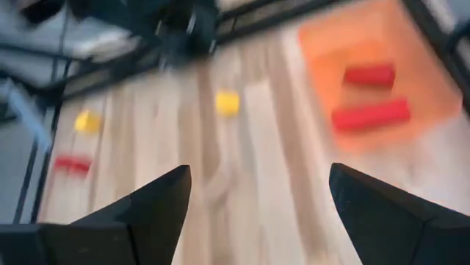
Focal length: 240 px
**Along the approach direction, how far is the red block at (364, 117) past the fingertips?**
Roughly 20.6 cm ahead of the tips.

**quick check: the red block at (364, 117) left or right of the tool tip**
Right, that's it.

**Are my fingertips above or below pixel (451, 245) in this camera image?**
In the camera image, the fingertips are above pixel (451, 245).

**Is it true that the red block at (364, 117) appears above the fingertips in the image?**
Yes.

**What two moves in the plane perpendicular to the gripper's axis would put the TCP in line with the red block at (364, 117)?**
The gripper should go 15.6 cm to the right and 3.3 cm down.

